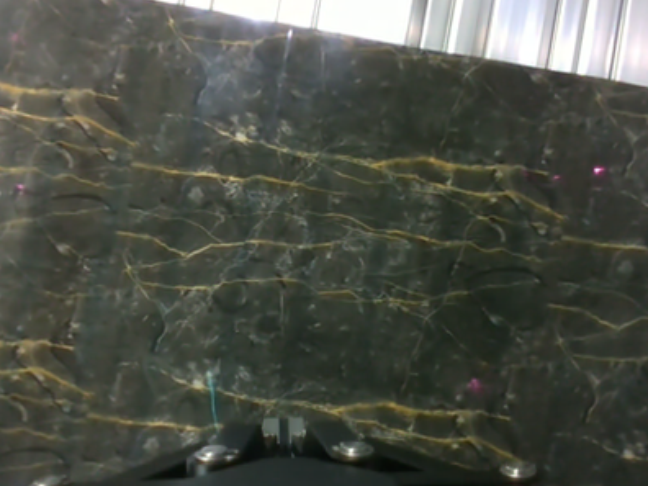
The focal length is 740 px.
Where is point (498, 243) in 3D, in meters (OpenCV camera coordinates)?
(0.101, 0.000, 0.432)

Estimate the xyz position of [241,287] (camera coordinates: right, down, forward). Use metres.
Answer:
(-0.047, 0.025, 0.420)

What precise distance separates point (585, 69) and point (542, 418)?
8.08 inches

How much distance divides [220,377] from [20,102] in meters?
0.192

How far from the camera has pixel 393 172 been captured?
42.8 centimetres

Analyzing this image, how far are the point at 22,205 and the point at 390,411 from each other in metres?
0.239

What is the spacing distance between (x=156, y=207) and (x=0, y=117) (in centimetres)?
10.0

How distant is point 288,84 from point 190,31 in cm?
6.3

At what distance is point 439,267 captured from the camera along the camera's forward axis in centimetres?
42.9

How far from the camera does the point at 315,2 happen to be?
0.430 meters

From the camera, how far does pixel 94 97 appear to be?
41.4 centimetres

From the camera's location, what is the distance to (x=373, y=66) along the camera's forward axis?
0.429m

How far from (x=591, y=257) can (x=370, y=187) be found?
0.134 m

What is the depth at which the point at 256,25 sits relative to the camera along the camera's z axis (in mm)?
423

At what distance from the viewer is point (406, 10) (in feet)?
1.426

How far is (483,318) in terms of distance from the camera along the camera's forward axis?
43.0cm

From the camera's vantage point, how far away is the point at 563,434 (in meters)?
0.433

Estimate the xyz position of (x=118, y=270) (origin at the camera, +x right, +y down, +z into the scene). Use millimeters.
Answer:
(-116, 16, 414)
